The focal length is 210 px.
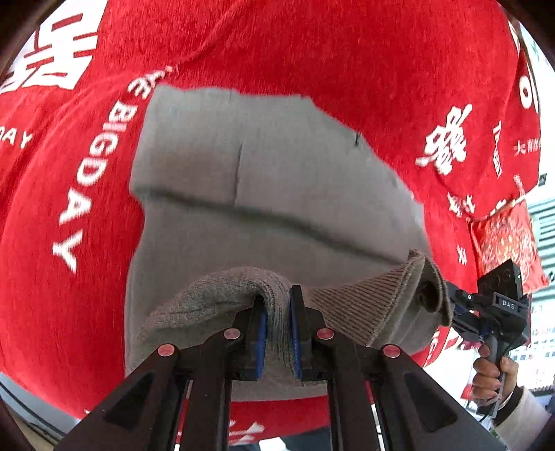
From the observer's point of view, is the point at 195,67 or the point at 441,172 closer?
the point at 195,67

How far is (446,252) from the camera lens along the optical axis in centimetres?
49.4

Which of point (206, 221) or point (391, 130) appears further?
point (391, 130)

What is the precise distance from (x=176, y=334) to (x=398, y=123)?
46.6 cm

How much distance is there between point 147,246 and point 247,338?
14.1cm

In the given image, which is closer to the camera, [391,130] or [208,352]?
[208,352]

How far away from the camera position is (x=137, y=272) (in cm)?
15.7

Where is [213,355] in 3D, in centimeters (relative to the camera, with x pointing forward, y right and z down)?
(6.2, -2.2, 4.2)

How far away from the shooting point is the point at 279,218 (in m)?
0.210

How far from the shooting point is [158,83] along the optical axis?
191 mm

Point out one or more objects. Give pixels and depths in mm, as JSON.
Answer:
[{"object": "grey knit garment", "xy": [271, 180], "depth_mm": 217}]

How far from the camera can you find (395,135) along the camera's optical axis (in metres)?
0.362

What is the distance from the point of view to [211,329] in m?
0.121

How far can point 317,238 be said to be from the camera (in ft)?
0.725

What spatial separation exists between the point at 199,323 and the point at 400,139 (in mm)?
476

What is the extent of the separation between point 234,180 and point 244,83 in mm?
149

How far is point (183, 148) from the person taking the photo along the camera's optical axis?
182 mm

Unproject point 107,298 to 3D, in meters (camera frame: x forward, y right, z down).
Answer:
(0.139, -0.152, 0.060)
